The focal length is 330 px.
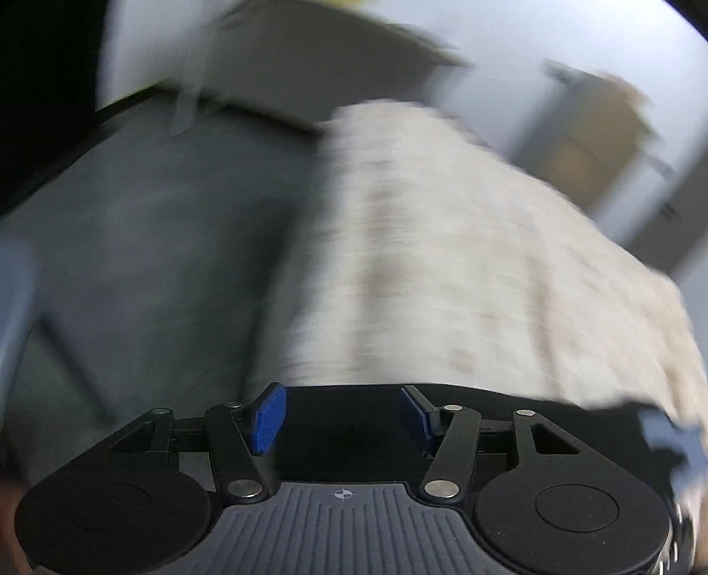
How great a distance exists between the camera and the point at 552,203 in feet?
2.234

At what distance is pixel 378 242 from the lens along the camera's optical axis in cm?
27.0

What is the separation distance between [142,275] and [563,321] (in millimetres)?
903

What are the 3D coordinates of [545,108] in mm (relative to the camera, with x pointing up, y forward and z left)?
(1008, 1152, -982)

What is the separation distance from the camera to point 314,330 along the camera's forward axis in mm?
216

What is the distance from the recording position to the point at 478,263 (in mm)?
336

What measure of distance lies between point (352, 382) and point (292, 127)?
5.441ft

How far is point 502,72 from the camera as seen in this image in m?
1.101

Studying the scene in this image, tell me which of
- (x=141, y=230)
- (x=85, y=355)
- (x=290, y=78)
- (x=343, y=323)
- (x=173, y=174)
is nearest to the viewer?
(x=343, y=323)

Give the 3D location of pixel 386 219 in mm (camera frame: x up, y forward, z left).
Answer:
(86, 288, -39)

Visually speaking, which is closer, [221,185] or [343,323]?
[343,323]

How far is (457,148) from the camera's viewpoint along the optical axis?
0.614 metres

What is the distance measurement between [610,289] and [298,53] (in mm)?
1518

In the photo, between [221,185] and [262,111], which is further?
[262,111]

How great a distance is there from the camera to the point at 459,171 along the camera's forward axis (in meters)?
0.508

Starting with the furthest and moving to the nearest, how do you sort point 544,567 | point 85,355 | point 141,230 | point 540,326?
point 141,230 > point 85,355 > point 540,326 > point 544,567

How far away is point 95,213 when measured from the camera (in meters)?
0.790

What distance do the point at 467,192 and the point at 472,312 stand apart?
0.267 metres

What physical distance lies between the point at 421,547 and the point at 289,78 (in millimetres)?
1706

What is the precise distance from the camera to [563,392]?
283 mm

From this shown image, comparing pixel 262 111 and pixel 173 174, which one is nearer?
pixel 173 174

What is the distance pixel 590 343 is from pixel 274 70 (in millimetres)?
1620

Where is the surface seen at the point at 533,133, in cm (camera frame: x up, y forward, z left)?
(87.4, 122.1, -91.4)
